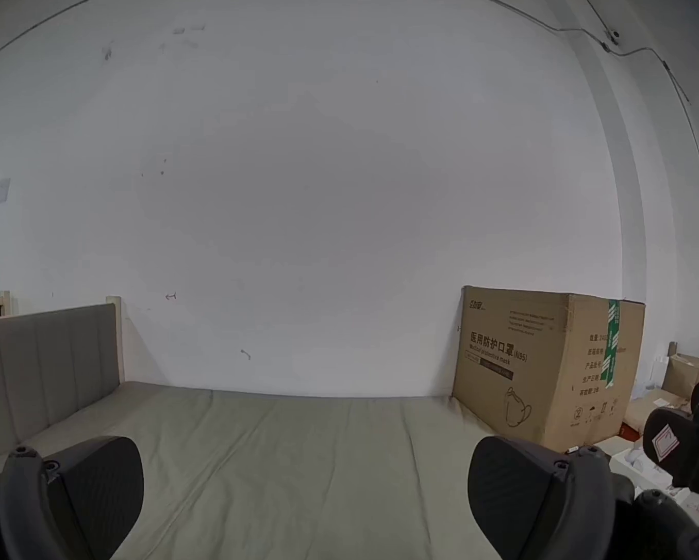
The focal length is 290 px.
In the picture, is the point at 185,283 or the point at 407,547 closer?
the point at 407,547

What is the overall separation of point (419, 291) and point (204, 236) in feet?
3.02

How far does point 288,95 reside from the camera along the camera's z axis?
1.14 m

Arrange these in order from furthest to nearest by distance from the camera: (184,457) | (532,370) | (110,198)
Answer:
1. (110,198)
2. (532,370)
3. (184,457)

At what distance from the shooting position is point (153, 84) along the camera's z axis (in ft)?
3.37

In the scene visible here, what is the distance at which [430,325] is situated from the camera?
1233 mm

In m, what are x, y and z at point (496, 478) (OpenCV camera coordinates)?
(0.044, 0.054, 0.064)

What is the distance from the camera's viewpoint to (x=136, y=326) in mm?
1019

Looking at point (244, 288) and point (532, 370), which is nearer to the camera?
point (532, 370)

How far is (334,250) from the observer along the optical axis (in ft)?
3.83

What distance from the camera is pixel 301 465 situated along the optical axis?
632mm

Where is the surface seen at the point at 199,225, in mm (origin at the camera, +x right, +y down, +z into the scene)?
(-603, -231, 1075)

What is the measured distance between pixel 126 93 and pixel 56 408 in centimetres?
147.6

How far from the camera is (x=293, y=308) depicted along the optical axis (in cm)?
113.7

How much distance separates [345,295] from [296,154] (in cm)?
62.1

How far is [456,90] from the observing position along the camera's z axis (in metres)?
1.27

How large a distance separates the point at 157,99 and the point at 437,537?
1856mm

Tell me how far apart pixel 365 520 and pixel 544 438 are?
58.2cm

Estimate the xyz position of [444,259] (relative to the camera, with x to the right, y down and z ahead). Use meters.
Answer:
(0.415, -0.092, 1.244)

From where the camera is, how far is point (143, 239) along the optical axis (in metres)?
1.03

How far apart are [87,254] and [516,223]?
2.04m

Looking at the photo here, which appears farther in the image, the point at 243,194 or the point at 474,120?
the point at 474,120

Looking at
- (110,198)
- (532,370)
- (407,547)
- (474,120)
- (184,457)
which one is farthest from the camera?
(474,120)
